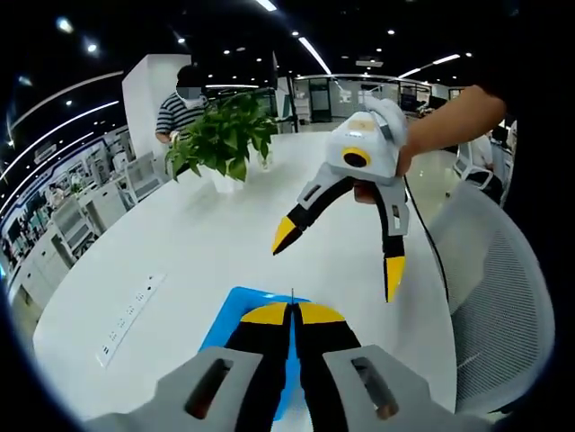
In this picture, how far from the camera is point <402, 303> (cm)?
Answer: The camera is 24.9 centimetres from point <402, 303>.
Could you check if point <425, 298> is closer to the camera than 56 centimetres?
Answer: Yep.
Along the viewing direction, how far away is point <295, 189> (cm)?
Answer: I'd estimate 63.2 centimetres.
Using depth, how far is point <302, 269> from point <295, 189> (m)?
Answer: 0.342 metres or so.
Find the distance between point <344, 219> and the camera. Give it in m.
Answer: Its depth is about 0.463 metres.
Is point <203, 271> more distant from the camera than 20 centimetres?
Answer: Yep.
